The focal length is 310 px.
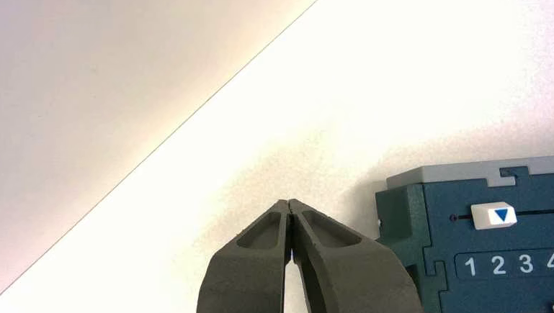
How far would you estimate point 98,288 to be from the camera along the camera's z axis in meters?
0.285

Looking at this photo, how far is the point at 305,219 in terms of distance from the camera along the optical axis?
0.112 m

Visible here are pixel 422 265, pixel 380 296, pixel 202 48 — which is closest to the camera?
pixel 380 296

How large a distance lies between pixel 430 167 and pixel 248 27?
0.615ft

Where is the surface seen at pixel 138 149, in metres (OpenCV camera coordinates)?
(-0.130, -0.007, 0.288)

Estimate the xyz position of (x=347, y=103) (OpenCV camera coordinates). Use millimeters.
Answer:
(68, -52, 306)

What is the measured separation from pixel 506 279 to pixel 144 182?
293 millimetres

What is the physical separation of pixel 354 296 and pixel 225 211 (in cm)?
23.3

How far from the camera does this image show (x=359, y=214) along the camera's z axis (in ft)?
0.933

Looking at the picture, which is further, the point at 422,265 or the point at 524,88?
the point at 524,88

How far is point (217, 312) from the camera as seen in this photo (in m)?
0.068

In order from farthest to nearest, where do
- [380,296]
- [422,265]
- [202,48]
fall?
[202,48]
[422,265]
[380,296]

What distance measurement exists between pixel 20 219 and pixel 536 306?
14.14 inches

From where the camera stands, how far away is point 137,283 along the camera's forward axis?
11.16 inches

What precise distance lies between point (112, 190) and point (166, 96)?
11.5cm

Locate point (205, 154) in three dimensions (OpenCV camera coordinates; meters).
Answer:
(-0.070, -0.002, 0.303)

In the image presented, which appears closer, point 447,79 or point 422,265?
point 422,265

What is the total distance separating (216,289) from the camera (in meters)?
0.070

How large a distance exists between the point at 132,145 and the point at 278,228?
22.2cm

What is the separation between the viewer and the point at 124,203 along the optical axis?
0.299 meters

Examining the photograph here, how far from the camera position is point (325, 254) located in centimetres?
8.5

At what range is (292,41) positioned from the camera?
0.321 m
